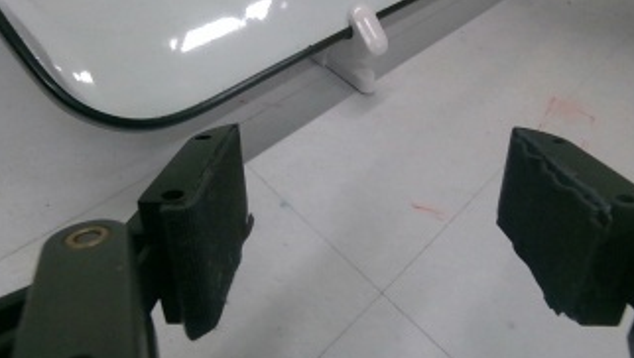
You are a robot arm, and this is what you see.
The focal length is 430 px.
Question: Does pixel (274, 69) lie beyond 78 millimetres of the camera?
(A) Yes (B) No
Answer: (A)

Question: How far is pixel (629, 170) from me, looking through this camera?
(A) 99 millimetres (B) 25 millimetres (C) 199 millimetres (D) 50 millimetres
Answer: (C)

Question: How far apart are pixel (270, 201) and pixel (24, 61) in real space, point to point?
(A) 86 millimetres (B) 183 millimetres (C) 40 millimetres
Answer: (A)

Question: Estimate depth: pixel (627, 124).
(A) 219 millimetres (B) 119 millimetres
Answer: (A)

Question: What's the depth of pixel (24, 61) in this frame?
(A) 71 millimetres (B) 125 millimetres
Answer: (B)

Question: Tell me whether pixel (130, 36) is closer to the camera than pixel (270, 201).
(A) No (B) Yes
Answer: (B)

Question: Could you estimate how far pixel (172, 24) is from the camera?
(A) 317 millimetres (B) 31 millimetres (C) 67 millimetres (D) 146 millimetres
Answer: (D)

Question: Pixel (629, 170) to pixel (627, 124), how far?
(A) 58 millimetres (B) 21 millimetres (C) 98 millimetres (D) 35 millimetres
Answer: (D)

